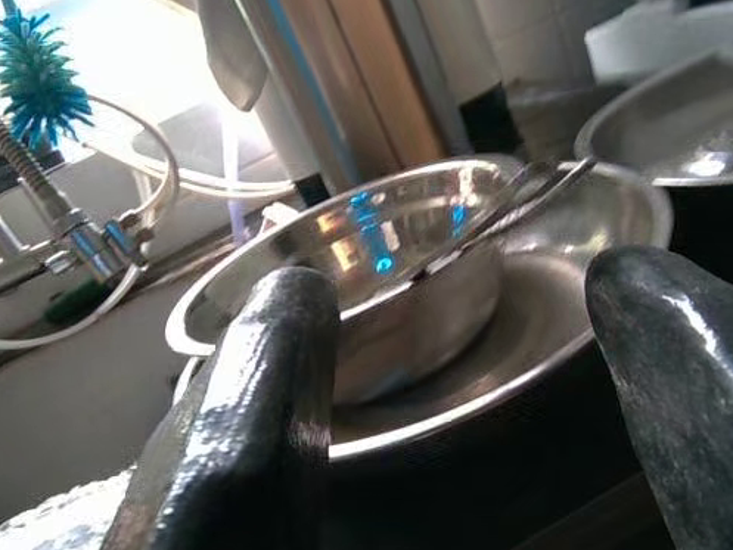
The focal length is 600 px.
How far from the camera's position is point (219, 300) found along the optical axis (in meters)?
0.25

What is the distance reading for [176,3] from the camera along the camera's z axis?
1.545 feet

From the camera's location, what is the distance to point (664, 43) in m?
0.49

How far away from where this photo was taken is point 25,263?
57.4 cm

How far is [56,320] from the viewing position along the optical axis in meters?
0.58

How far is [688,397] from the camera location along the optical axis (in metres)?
0.07

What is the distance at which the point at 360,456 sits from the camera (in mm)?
136

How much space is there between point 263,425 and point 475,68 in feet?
1.61

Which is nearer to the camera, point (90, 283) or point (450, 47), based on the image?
point (450, 47)

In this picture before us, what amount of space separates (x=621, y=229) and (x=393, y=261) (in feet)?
0.33

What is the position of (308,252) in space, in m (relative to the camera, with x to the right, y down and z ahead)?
(-0.026, -0.010, 0.267)

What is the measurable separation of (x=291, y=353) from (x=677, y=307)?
1.88 inches

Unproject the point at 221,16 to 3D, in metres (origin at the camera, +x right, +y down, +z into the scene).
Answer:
(-0.108, -0.194, 0.453)

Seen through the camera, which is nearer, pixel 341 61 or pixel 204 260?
pixel 341 61

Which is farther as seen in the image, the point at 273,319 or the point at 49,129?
the point at 49,129

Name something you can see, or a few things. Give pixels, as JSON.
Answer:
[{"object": "bowl", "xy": [376, 282]}]

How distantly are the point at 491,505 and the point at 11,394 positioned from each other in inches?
23.49

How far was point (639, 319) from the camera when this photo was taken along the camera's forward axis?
0.08 m
